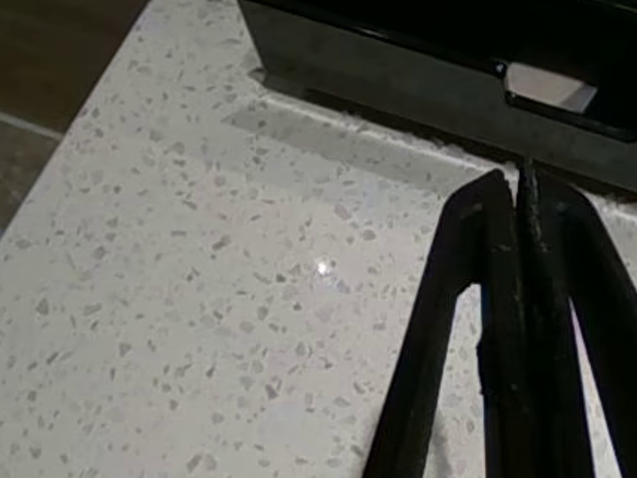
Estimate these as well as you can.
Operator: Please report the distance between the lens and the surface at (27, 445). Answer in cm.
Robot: 30.8
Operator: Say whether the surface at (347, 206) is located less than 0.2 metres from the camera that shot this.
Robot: No
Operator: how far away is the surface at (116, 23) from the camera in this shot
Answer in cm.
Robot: 48.2
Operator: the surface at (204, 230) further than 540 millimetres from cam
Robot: No
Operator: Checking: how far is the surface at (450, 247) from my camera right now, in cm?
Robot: 12.1
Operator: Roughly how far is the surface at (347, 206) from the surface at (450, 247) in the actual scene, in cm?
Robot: 20.6
